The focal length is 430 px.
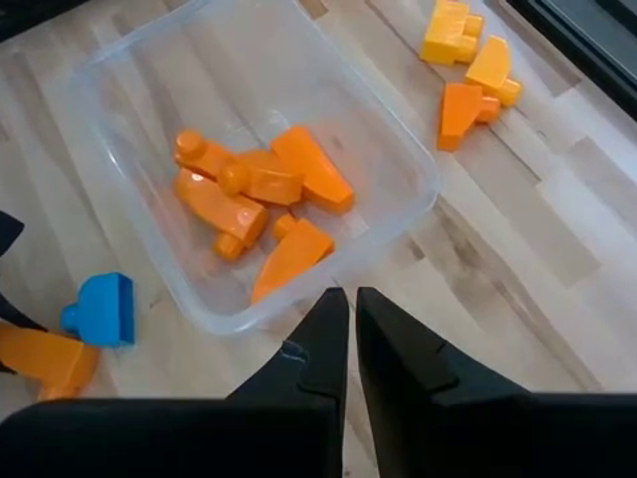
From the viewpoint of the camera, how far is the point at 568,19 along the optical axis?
485mm

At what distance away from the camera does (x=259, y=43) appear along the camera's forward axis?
518 mm

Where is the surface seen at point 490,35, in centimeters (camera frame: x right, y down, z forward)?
(20.1, -23.9, 49.9)

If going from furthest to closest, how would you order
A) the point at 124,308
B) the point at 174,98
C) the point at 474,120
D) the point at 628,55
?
the point at 628,55, the point at 174,98, the point at 474,120, the point at 124,308

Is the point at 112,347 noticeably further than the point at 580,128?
No

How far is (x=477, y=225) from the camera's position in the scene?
0.42 metres

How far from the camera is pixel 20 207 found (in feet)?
1.51

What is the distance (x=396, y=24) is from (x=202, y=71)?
0.24 meters

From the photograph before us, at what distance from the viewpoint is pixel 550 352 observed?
0.38 metres

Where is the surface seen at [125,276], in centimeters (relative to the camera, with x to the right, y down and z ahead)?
(-18.3, 3.6, 40.8)

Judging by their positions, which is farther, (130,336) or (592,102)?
(592,102)

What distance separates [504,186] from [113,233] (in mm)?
403

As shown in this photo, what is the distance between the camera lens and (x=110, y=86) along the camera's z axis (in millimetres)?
510

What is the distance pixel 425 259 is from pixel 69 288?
0.35 metres

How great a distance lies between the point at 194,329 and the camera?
40.4 cm

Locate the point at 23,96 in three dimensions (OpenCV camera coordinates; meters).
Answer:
(-0.357, -0.172, 0.513)

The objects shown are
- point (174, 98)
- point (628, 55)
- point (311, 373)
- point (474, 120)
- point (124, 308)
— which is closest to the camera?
point (311, 373)

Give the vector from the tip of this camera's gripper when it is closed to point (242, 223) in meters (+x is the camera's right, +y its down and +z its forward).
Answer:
(-0.081, -0.032, 0.289)

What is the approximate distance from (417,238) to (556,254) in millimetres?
131

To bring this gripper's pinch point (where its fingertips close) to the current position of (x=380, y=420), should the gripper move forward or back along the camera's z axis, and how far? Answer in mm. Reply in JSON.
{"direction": "back", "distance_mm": 26}

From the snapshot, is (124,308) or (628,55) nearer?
(124,308)

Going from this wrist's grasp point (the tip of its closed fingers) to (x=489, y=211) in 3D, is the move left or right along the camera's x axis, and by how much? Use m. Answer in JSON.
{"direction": "right", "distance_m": 0.158}

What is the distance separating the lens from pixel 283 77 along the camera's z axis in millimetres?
498

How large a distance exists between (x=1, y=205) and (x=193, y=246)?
0.23 m

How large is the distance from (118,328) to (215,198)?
0.474 ft

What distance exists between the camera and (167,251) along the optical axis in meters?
0.28

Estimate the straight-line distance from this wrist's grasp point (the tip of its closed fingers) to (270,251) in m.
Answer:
0.32
